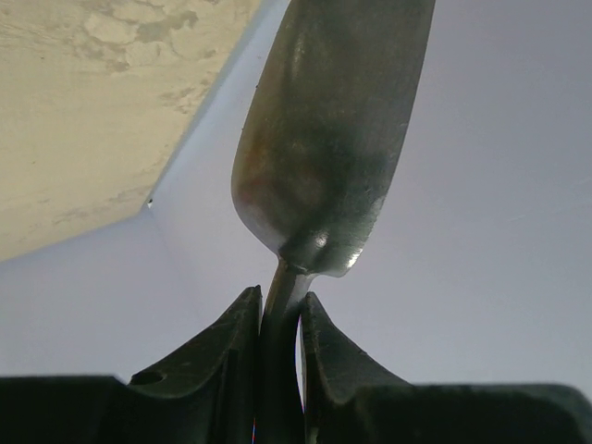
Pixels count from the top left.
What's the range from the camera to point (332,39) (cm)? around 10.1 centimetres
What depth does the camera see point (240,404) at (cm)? around 8.2 centimetres
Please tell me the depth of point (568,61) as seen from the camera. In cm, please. around 19.8 centimetres
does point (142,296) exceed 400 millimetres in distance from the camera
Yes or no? yes
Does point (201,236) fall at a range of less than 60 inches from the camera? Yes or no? yes
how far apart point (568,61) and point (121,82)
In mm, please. around 325 millimetres
